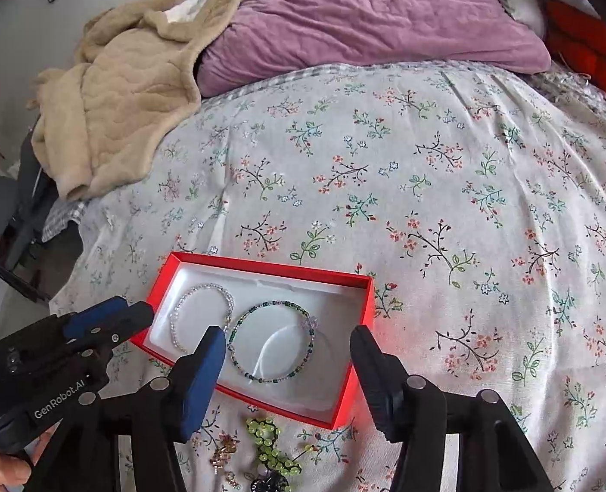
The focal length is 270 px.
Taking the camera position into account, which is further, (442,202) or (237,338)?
(442,202)

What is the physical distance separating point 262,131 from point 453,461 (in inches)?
15.89

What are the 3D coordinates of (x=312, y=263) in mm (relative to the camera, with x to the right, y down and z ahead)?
(9, 16, 240)

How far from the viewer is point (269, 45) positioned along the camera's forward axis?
435 millimetres

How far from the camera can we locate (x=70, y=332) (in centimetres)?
12.0

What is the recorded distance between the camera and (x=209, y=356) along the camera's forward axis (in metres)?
0.089

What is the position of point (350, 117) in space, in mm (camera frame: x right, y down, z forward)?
(60, -160, 299)

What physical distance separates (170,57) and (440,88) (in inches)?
21.79

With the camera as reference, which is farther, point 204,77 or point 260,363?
point 204,77

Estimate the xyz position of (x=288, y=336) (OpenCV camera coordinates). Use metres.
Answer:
(-0.010, 0.063, 0.176)

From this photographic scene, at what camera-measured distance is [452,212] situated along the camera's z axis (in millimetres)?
216

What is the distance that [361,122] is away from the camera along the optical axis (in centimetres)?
29.4

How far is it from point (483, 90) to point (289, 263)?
35.7cm

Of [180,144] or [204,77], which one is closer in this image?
[180,144]

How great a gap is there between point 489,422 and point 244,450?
18.5 centimetres

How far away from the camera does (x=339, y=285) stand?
17.6cm

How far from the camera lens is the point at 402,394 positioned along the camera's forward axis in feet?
0.227

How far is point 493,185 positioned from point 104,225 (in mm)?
694

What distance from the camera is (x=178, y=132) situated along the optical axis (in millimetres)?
440

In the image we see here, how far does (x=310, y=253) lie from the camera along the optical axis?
0.246 metres

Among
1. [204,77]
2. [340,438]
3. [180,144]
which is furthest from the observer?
[204,77]

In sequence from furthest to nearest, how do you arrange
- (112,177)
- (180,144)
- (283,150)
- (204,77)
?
(204,77)
(112,177)
(180,144)
(283,150)

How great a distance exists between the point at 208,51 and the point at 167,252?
50.0 centimetres
